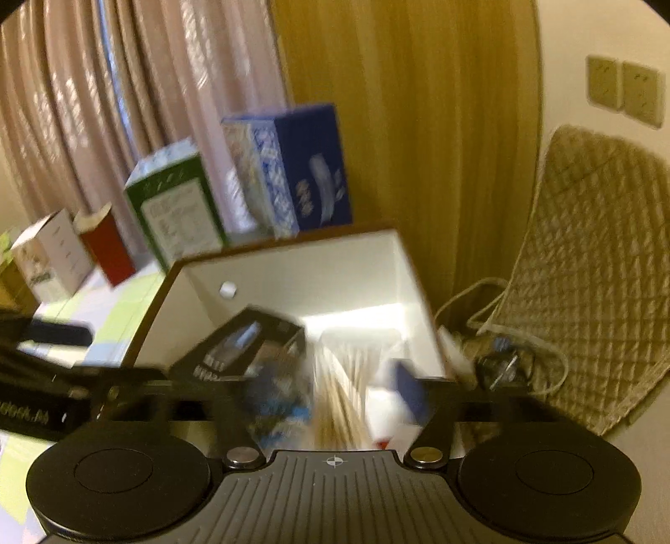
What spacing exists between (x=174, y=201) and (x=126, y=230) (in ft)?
4.362

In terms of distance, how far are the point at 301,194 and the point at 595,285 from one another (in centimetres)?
47.5

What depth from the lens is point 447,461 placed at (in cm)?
5.5

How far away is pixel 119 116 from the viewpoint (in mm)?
1011

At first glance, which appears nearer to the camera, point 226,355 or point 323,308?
point 226,355

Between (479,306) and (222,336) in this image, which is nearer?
(222,336)

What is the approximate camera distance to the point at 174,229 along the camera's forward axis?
42.6 centimetres

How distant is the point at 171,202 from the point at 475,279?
2.264ft

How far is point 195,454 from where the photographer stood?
0.177ft

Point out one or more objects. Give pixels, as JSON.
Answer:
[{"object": "cotton swab bag", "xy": [335, 393]}]

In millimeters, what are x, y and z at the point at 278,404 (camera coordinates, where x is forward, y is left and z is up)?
(237, 44, -91)

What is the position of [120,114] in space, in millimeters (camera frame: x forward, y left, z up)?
(1006, 962, 798)

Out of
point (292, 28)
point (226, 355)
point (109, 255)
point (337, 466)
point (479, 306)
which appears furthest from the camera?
point (479, 306)

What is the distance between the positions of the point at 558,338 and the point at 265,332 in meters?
0.516

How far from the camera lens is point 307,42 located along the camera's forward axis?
1.295 feet

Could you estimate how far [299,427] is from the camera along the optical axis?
0.231m

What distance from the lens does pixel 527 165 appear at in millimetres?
547

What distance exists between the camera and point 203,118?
1.108 meters
